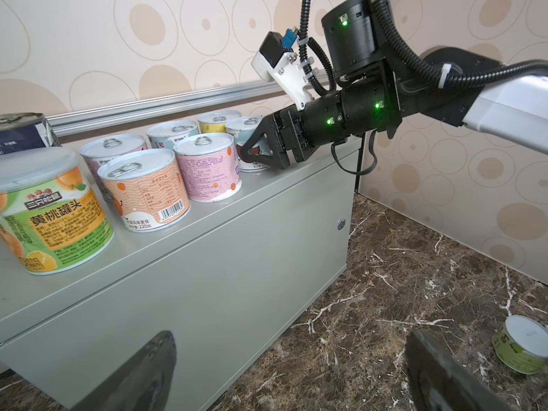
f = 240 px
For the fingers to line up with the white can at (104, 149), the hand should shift 236 mm to the left.
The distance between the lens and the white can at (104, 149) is 301 mm.
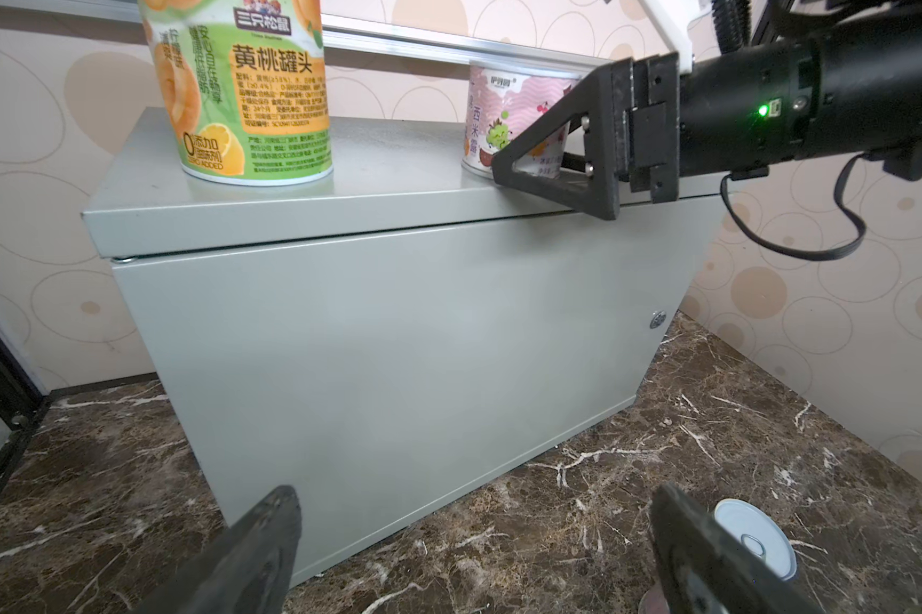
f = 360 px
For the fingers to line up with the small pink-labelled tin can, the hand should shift 27 mm to the right.
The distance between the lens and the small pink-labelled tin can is 224 mm.
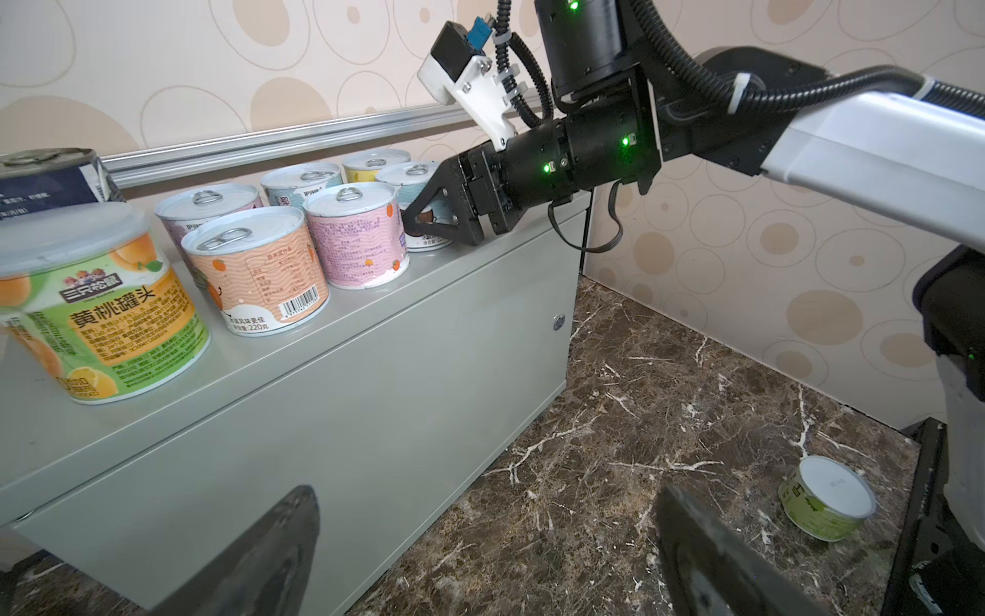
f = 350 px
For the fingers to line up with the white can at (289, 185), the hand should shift 182 mm to the left.
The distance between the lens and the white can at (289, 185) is 322 mm.
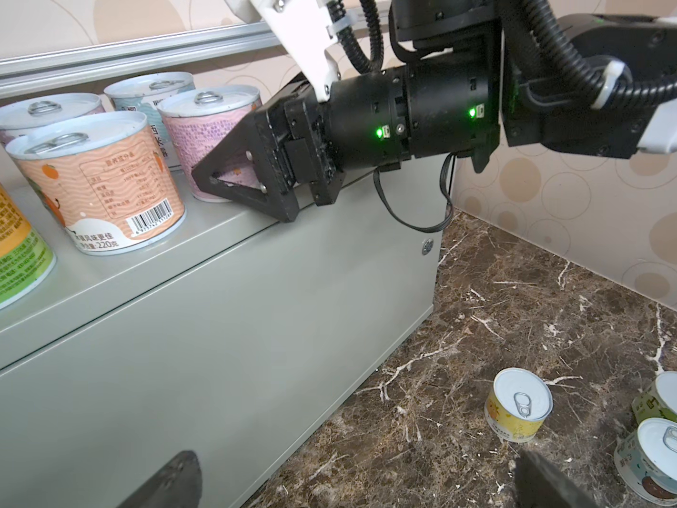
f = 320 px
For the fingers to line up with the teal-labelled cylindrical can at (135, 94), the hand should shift 184 mm to the left.
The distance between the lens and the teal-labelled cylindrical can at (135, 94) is 269 mm.
